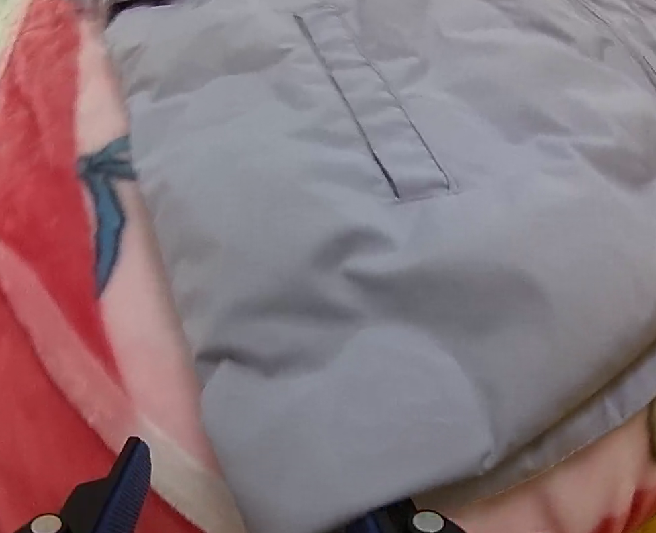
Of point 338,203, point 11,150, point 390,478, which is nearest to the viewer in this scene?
point 390,478

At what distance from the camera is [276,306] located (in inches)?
5.02

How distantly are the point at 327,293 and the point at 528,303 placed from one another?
0.064 meters

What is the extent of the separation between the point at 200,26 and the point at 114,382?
0.652 ft

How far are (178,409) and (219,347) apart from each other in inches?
1.60

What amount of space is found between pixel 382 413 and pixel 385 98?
126mm

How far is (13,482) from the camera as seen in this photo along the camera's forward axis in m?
0.140

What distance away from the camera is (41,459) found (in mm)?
144

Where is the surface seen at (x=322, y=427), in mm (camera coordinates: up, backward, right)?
(-43, -106, -1)

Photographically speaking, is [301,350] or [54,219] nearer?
[301,350]

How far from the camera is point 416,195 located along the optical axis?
0.469ft

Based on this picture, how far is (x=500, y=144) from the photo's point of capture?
0.500ft

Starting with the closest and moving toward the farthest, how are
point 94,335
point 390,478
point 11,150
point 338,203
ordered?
point 390,478
point 338,203
point 94,335
point 11,150

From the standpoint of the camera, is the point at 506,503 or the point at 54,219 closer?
the point at 506,503

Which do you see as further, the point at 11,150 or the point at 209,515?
the point at 11,150

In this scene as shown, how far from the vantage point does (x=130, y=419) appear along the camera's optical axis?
0.475ft

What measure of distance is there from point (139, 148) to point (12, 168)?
145 mm

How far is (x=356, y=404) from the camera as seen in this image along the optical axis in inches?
4.30

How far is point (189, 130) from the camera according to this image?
0.581ft

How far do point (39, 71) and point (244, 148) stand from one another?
0.311 m

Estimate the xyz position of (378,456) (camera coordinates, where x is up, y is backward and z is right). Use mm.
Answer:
(-48, -99, 15)

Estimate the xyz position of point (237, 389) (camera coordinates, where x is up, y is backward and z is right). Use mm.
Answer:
(-38, -122, -28)

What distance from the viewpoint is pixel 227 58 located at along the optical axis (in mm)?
191
